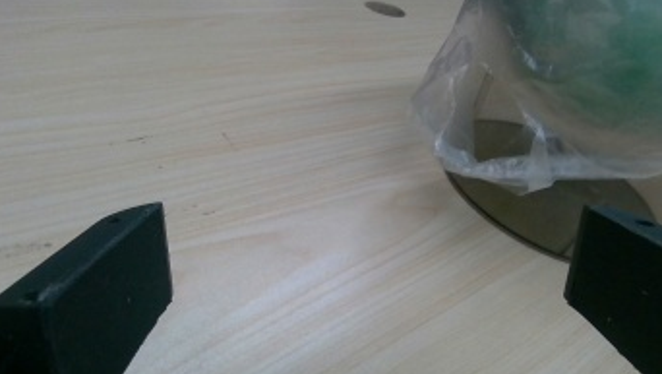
1. How far from the camera would you say pixel (606, 289) is in meters?
approximately 0.083m
2. How far from the camera would you say the bag @ (541, 103) is in meters?
approximately 0.174m
3. How far from the camera would you say pixel (500, 301) is in meters?
approximately 0.191m
4. How far from the camera would you say pixel (318, 305) is in meters?
approximately 0.170m
